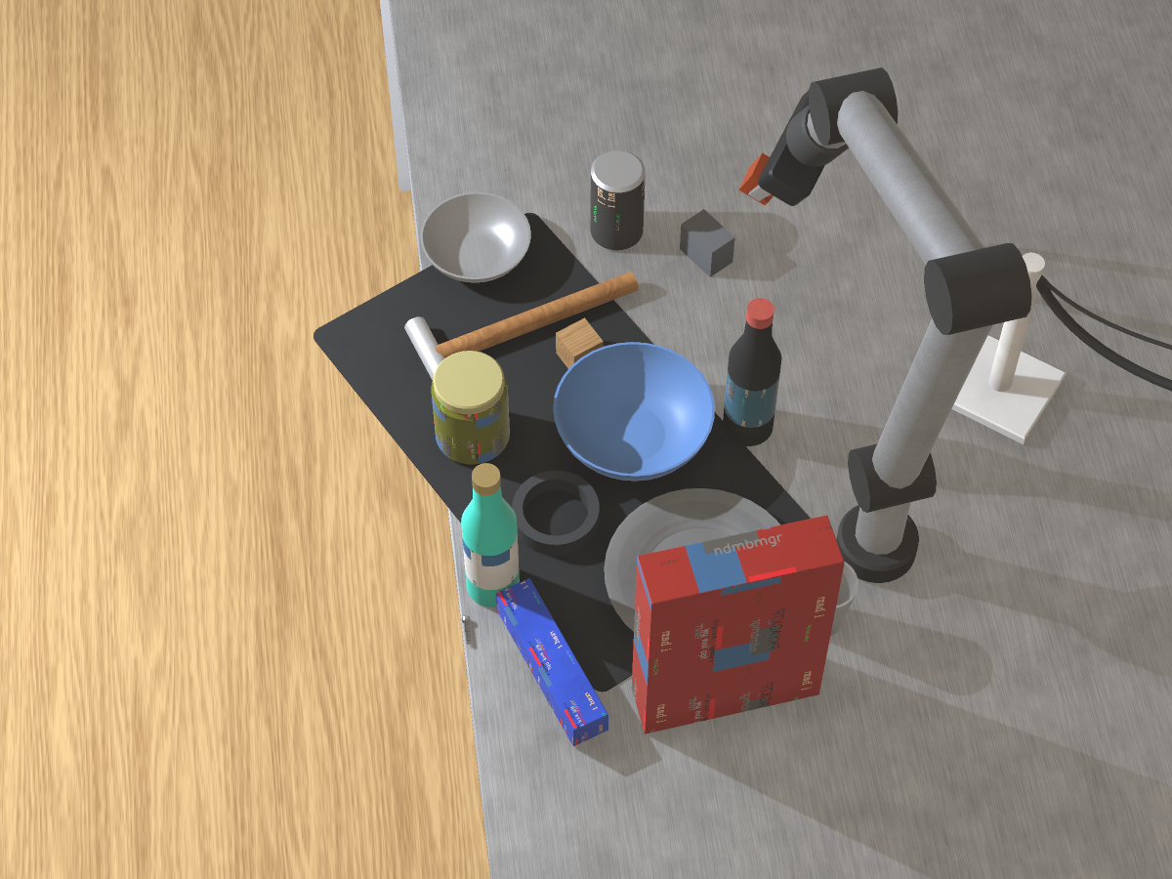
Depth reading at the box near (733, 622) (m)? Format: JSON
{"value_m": 2.32}
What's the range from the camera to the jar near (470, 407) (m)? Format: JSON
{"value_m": 2.58}
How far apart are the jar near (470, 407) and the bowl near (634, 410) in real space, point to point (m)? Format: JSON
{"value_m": 0.23}
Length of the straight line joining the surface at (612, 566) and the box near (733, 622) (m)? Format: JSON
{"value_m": 0.29}
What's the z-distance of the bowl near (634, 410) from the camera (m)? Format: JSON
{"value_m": 2.71}
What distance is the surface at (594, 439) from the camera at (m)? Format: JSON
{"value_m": 2.69}
